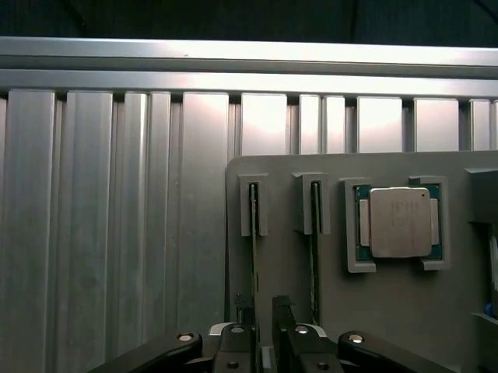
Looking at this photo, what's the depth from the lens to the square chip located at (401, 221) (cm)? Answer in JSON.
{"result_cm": 18.6}
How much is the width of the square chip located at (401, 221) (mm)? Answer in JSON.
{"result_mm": 38}
